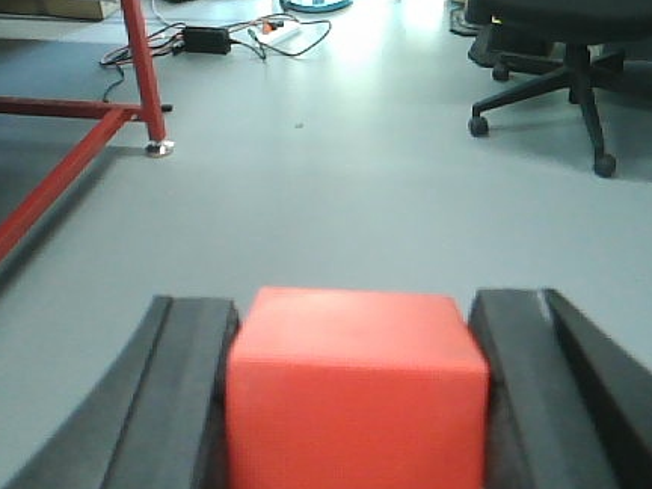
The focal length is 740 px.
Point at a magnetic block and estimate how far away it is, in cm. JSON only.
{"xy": [356, 391], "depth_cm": 8.5}
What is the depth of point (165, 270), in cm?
166.2
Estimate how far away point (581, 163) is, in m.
1.94
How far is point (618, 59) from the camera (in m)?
2.32
